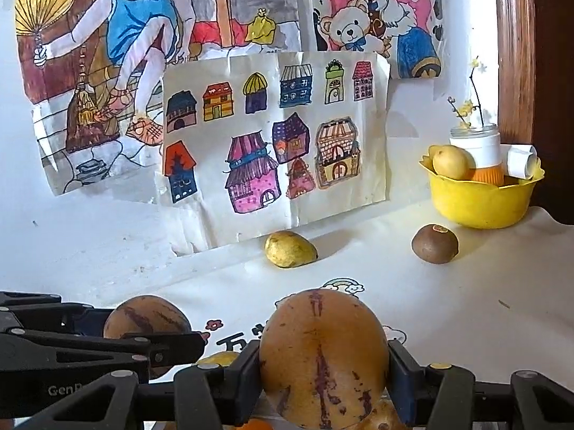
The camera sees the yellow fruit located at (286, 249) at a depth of 540 millimeters.
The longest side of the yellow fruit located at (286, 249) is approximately 71 millimeters.
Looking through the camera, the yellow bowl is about 570 millimeters away.
